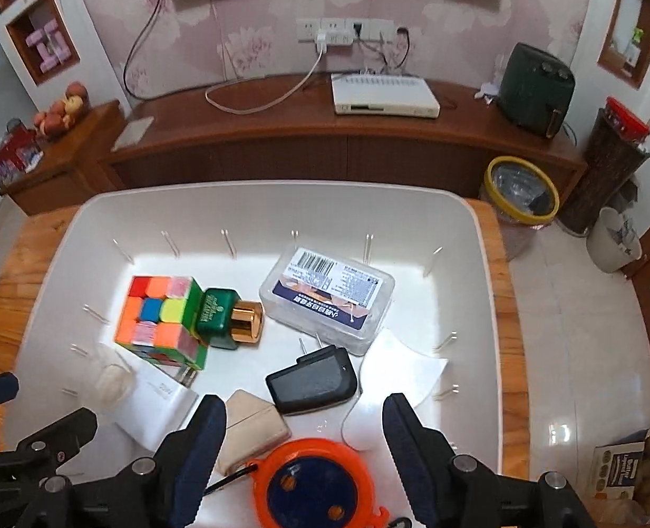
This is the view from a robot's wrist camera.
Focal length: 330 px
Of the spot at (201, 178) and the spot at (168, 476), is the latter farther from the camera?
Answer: no
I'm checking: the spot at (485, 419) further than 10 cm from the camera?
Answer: yes
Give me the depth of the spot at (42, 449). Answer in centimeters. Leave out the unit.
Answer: 7.4
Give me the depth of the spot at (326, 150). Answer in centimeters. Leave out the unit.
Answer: 97.2
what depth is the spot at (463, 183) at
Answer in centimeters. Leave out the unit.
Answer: 104.5
